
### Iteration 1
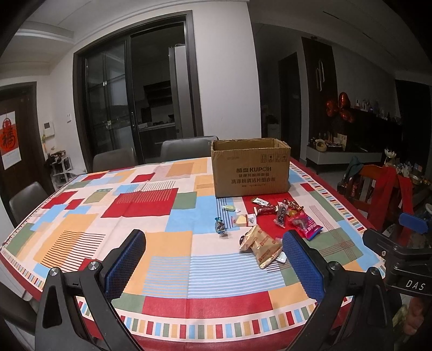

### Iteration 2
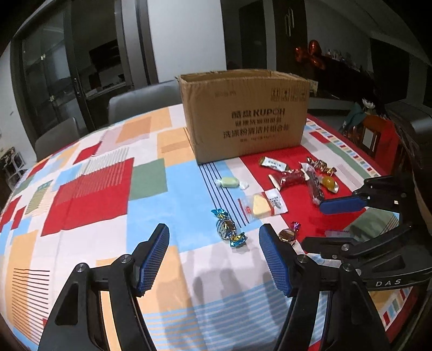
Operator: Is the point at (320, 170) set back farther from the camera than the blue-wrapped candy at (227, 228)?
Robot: Yes.
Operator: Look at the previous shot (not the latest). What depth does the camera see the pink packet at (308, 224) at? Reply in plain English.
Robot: The pink packet at (308, 224) appears at a camera distance of 12.9 inches.
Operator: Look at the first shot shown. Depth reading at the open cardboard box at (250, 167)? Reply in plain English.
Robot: From the lens, the open cardboard box at (250, 167) is about 18.3 inches away.
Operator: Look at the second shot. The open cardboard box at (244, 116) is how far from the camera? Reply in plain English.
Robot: The open cardboard box at (244, 116) has a depth from the camera of 10.0 inches.
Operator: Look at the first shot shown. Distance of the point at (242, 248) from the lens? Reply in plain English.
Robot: Measured from the camera, the point at (242, 248) is 12.0 inches away.
